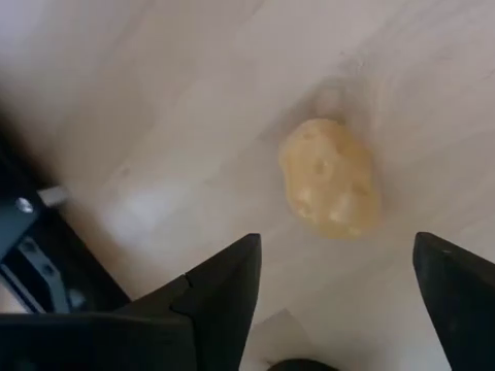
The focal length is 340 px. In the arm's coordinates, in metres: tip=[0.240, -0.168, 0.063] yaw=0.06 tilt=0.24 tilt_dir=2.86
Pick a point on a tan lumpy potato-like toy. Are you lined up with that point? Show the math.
Tan lumpy potato-like toy: at (331, 191)
Spot straight below the gripper: (342, 208)
Offset right in the picture: about -0.005 m
Offset up in the picture: about 0.008 m
Picture right, in the arm's axes = (cos(yaw), sin(yaw)) = (cos(0.06), sin(0.06)) = (0.998, 0.060)
Picture up, in the arm's axes = (-sin(yaw), cos(yaw)) = (-0.060, 0.998)
Move = offset right * picture right + offset up * picture up = -0.005 * (0.998, 0.060) + 0.008 * (-0.060, 0.998) = (-0.005, 0.008) m
New position = tip + move = (0.240, -0.168) + (-0.005, 0.008) = (0.235, -0.160) m
Length of the move = sqrt((-0.005)^2 + 0.008^2) = 0.009 m
Lined up (within 0.02 m)? 0.009 < 0.02, so yes
